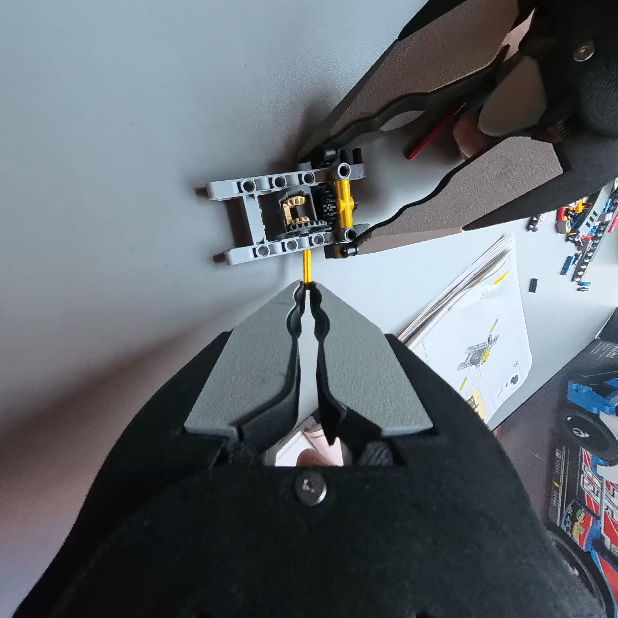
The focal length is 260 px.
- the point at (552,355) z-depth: 0.36 m
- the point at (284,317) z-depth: 0.10 m
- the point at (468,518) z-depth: 0.05 m
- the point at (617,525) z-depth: 0.23 m
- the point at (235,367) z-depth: 0.08 m
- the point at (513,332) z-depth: 0.30 m
